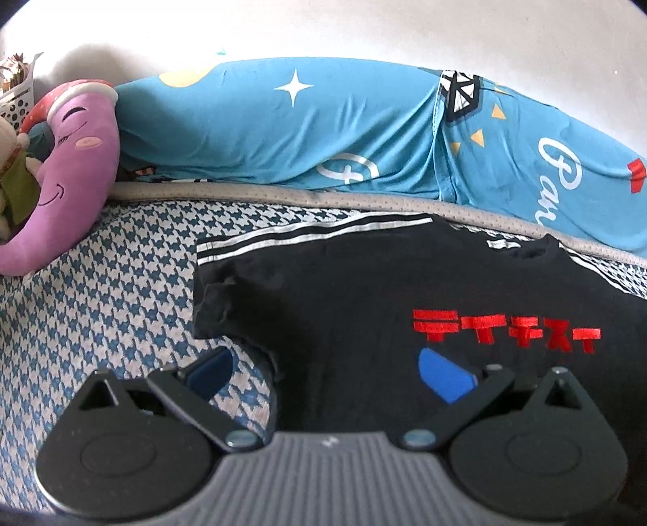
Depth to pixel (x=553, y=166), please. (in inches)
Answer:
Somewhere near 11.7 in.
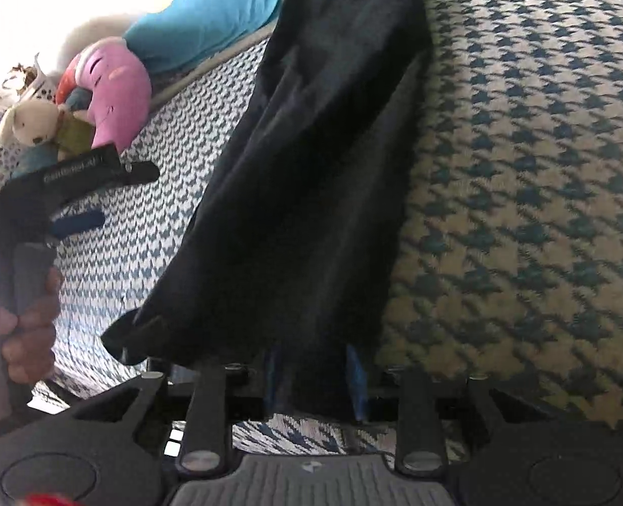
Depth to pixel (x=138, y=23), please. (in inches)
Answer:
Somewhere near 23.8 in.
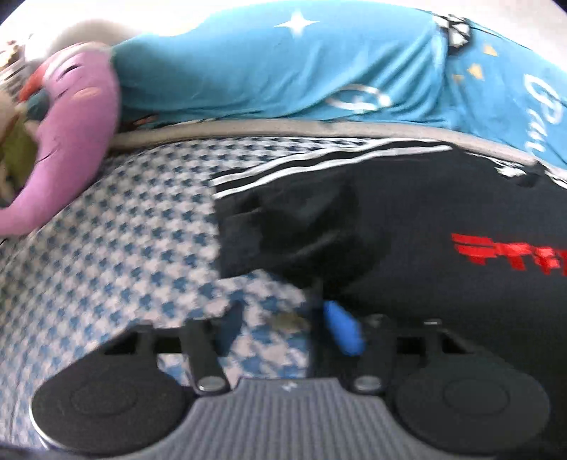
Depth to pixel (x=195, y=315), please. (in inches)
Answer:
Somewhere near 6.8 in.
